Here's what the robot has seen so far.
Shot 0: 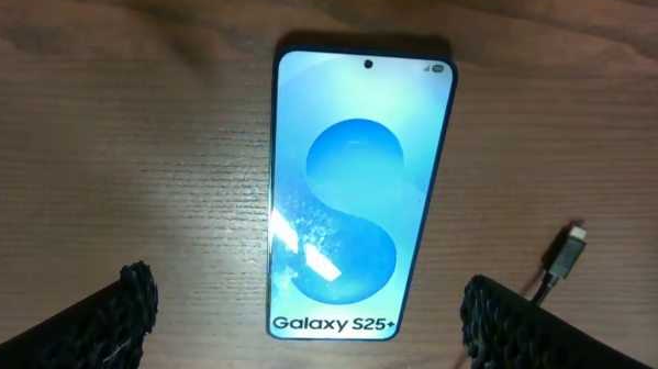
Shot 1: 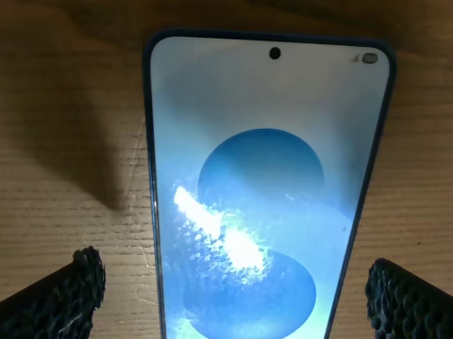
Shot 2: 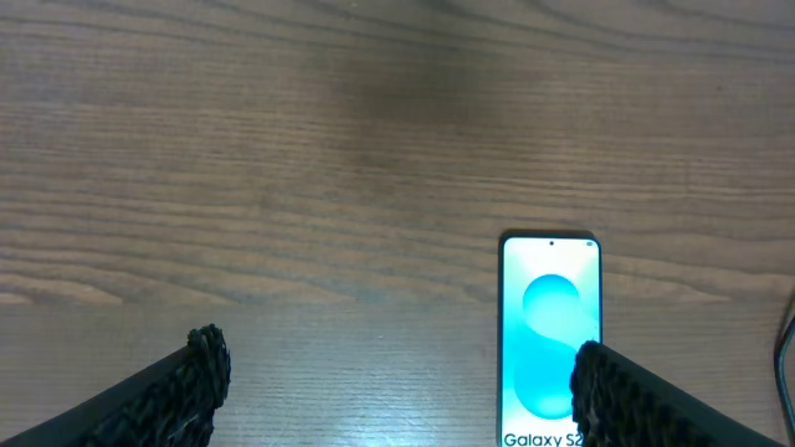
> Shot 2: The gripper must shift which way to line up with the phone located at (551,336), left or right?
right
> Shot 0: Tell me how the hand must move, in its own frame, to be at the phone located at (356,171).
right 2.2cm, then up 0.2cm, then forward 7.3cm
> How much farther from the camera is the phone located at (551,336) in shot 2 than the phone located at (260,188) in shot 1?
18.0cm
